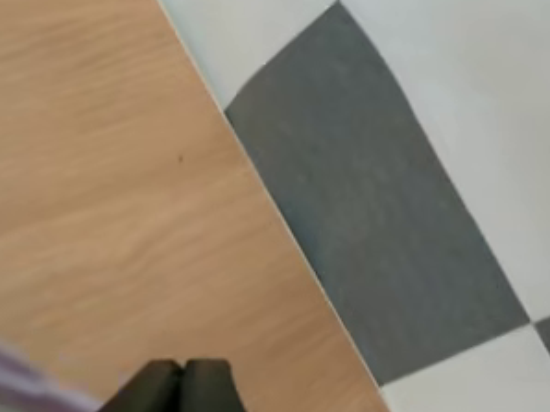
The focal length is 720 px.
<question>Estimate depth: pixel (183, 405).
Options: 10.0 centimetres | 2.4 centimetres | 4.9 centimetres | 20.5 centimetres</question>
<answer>10.0 centimetres</answer>
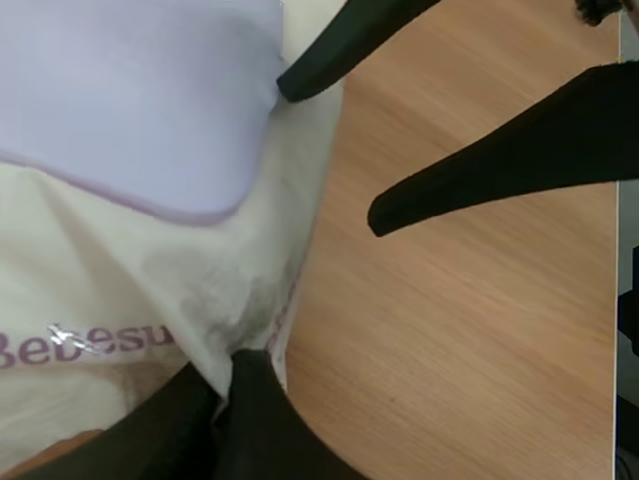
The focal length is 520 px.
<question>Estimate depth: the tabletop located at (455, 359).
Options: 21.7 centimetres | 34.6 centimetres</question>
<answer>21.7 centimetres</answer>
